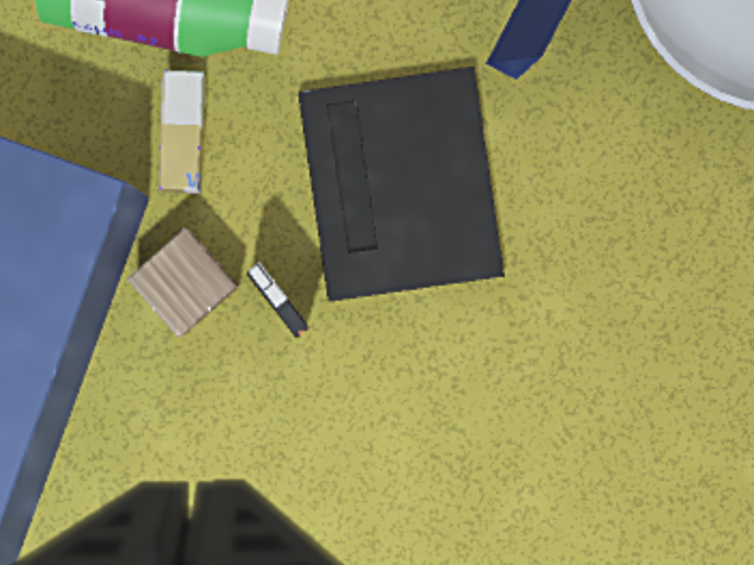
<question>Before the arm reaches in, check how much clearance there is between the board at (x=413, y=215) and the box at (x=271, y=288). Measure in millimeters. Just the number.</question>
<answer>13</answer>
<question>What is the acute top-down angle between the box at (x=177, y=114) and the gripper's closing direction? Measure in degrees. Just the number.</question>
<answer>87</answer>
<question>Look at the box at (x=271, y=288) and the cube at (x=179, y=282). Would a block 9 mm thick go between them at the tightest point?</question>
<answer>No.</answer>
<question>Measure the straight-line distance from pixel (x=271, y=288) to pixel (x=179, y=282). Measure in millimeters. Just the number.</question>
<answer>44</answer>
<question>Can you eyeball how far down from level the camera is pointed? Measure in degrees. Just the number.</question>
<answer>85</answer>
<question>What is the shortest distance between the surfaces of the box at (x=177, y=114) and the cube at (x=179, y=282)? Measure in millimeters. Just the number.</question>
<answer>17</answer>
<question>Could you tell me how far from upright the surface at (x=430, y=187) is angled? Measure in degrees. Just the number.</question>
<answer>90</answer>
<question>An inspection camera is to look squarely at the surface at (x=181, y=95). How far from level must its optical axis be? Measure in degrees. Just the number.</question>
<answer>90</answer>
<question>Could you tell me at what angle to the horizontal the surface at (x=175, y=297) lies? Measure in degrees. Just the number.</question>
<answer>0</answer>
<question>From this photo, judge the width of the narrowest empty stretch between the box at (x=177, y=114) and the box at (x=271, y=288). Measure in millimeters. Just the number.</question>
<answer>42</answer>
